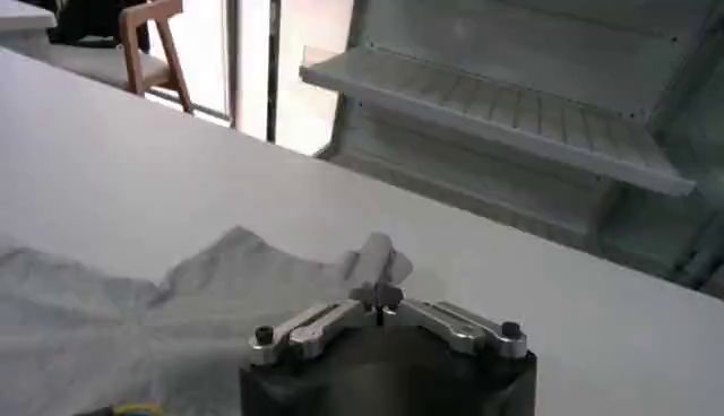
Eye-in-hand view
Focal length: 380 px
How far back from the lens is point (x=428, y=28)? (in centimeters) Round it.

112 centimeters

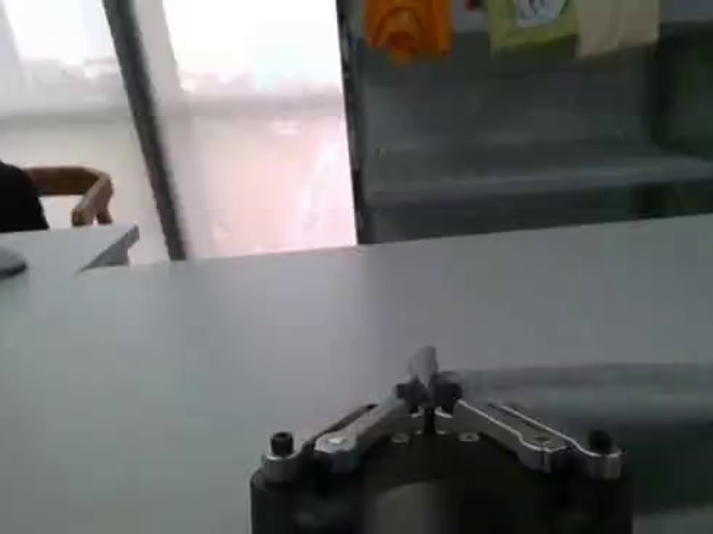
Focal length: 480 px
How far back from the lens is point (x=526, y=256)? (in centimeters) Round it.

55 centimeters

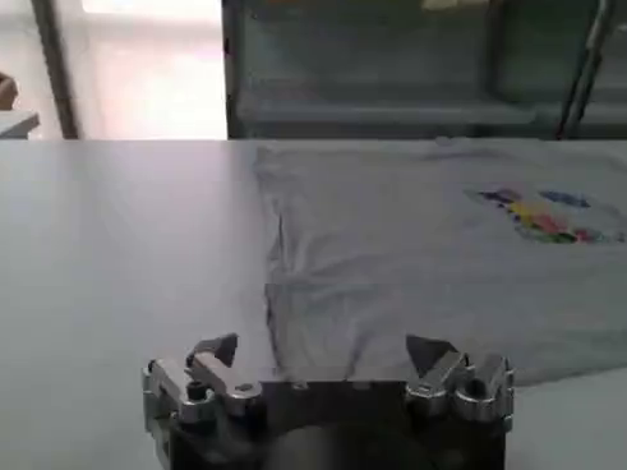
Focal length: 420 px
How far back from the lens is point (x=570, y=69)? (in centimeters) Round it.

119 centimeters

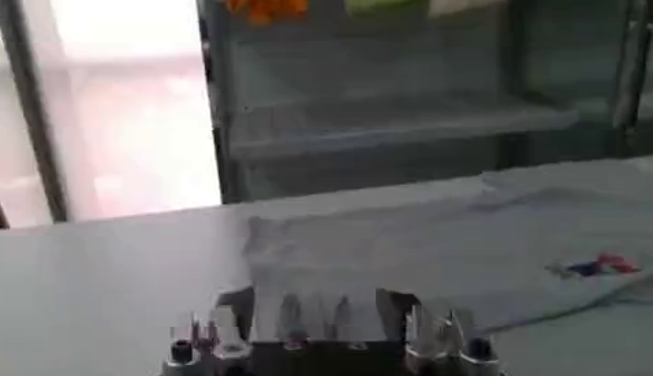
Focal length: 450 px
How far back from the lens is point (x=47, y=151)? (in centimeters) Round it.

155 centimeters

